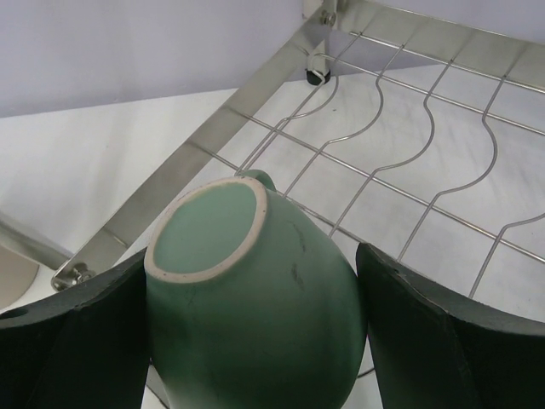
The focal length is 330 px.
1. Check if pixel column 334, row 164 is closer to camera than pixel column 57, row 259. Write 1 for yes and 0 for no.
0
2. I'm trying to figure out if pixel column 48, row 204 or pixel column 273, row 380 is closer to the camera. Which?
pixel column 273, row 380
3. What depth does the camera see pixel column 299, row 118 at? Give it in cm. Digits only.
30.4
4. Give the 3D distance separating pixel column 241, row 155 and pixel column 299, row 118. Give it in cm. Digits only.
6.4
